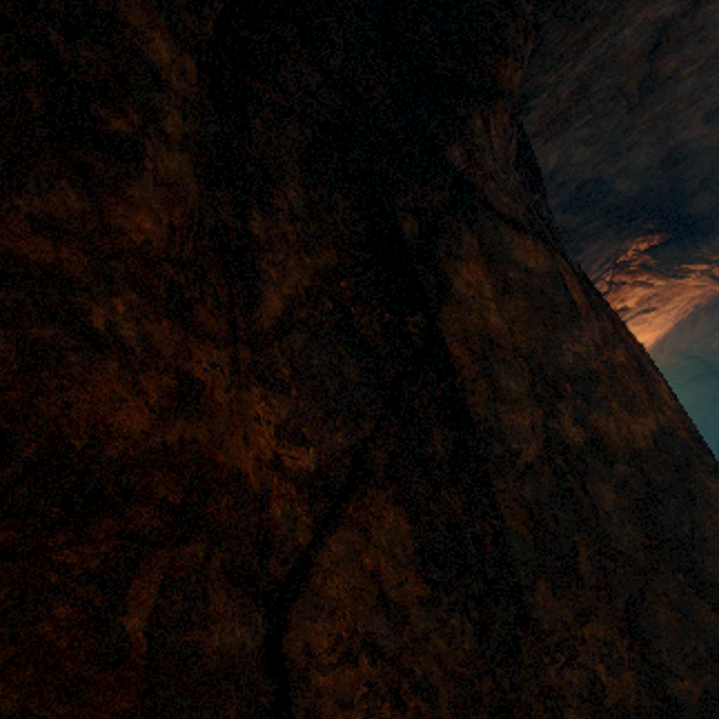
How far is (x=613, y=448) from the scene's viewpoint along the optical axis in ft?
10.3

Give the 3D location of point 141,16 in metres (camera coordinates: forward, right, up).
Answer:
(1.66, -0.50, 0.76)

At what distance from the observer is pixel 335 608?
180cm

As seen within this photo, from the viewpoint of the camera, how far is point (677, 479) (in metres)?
3.26

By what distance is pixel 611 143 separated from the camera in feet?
23.2

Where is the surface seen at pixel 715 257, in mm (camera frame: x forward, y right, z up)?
(9277, 4119, 1123)

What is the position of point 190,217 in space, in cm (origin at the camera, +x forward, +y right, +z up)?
(173, -42, 33)

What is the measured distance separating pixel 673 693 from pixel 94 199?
257 cm

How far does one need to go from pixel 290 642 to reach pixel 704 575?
83.6 inches

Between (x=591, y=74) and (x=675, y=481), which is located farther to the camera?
(x=591, y=74)

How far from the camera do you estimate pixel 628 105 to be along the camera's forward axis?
661cm

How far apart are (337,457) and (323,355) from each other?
0.33 m

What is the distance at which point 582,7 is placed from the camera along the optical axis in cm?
389

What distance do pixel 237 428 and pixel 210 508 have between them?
27 cm

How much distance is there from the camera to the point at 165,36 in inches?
68.0

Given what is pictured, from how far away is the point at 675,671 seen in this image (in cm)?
268

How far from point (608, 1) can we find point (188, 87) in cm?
292

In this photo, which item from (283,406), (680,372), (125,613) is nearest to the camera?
(125,613)

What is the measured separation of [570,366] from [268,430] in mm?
1747

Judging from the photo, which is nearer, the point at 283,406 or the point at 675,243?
the point at 283,406

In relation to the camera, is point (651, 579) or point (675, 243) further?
point (675, 243)

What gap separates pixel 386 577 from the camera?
6.70 ft

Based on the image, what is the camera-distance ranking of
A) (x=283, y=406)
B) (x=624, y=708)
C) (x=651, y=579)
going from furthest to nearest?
(x=651, y=579), (x=624, y=708), (x=283, y=406)
